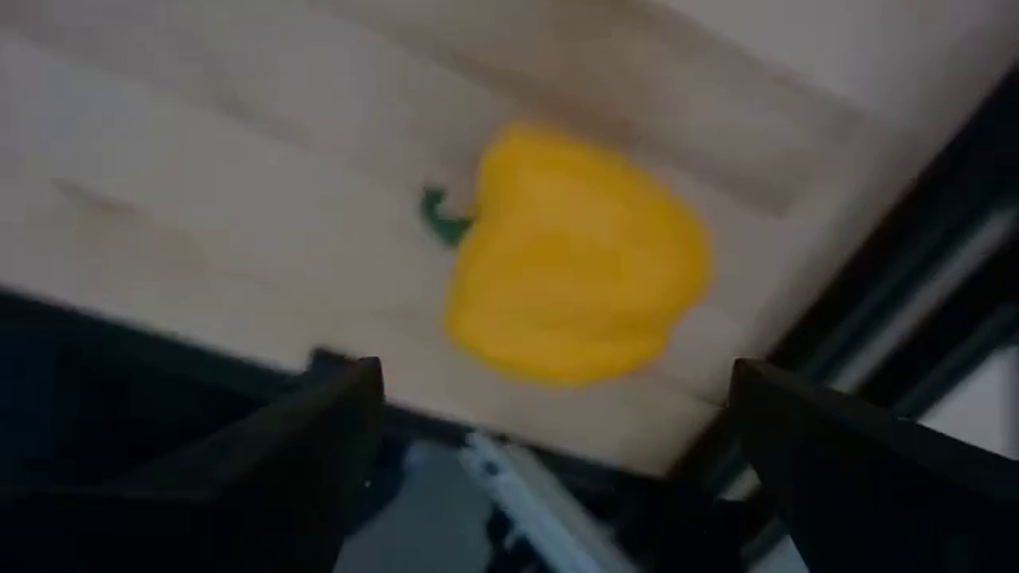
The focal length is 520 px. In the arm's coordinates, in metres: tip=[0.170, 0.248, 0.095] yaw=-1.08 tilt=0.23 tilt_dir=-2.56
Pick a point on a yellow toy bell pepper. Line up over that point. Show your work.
Yellow toy bell pepper: pixel (573, 258)
Spot straight below the gripper: (547, 254)
Gap right in the picture ≈ 0.007 m
Gap up in the picture ≈ -0.002 m
Picture right, in the arm's axes = (cos(yaw), sin(yaw)) = (cos(-1.08), sin(-1.08)) = (0.471, -0.882)
Picture up, in the arm's axes = (-sin(yaw), cos(yaw)) = (0.882, 0.471)
Move = gap right × picture right + gap up × picture up = 0.007 × (0.471, -0.882) + (-0.002) × (0.882, 0.471) = (0.002, -0.007) m
Target = tip + move = (0.170, 0.248) + (0.002, -0.007) = (0.172, 0.241) m
Length of the move = √(0.002² + (-0.007)²) = 0.007 m
Lined up already (within 0.02 m)? 0.007 < 0.02, so yes
